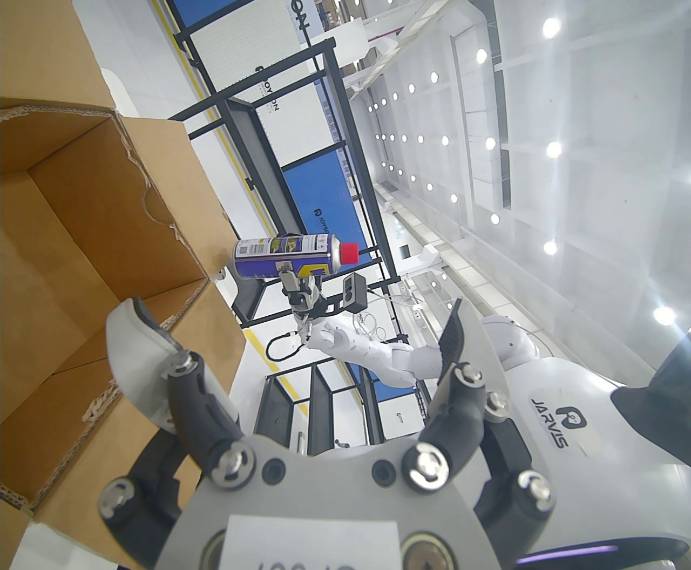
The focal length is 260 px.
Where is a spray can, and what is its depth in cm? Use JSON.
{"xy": [315, 254], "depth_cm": 38.3}
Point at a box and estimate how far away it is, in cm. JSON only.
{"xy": [111, 210], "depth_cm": 32.6}
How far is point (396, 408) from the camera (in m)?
4.611
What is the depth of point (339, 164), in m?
2.792
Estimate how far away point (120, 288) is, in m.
0.379
